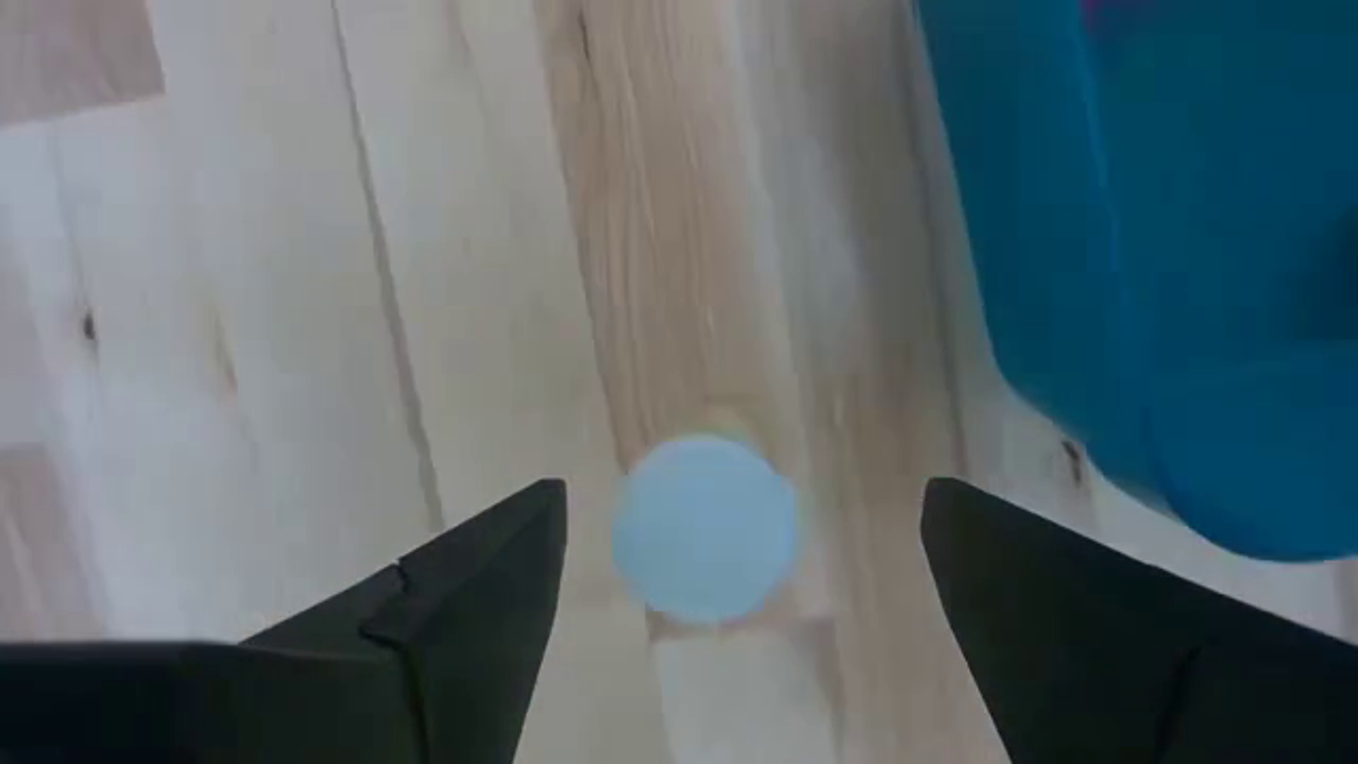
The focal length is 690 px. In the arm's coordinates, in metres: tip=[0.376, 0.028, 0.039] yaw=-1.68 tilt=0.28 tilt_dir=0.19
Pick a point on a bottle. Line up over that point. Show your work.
Bottle: pixel (705, 529)
Going straight down, the gripper lands at: (749, 502)
Error right in the image: about -0.006 m
Error up in the image: about -0.001 m
Image right, in the arm's axes = (cos(yaw), sin(yaw)) = (cos(-1.68), sin(-1.68)) = (-0.109, -0.994)
Image up, in the arm's axes = (-sin(yaw), cos(yaw)) = (0.994, -0.109)
Move = error right * image right + error up * image up = -0.006 * (-0.109, -0.994) + (-0.001) * (0.994, -0.109) = (0.000, 0.006) m
Goal = tip + move = (0.376, 0.028) + (0.000, 0.006) = (0.376, 0.034) m
Length of the move = sqrt(0.000^2 + 0.006^2) = 0.006 m
Already lined up (within 0.02 m)? 0.006 < 0.02, so yes
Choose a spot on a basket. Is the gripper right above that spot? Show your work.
Basket: pixel (1157, 255)
Going straight down, the gripper lands at: (749, 502)
Error right in the image: about 0.088 m
Error up in the image: about 0.043 m
Image right, in the arm's axes = (cos(yaw), sin(yaw)) = (cos(-1.68), sin(-1.68)) = (-0.109, -0.994)
Image up, in the arm's axes = (-sin(yaw), cos(yaw)) = (0.994, -0.109)
Move = error right * image right + error up * image up = 0.088 * (-0.109, -0.994) + 0.043 * (0.994, -0.109) = (0.033, -0.092) m
Goal = tip + move = (0.376, 0.028) + (0.033, -0.092) = (0.409, -0.064) m
Length of the move = sqrt(0.033^2 + (-0.092)^2) = 0.098 m
Lined up (within 0.02 m)? 0.098 >= 0.02, so no
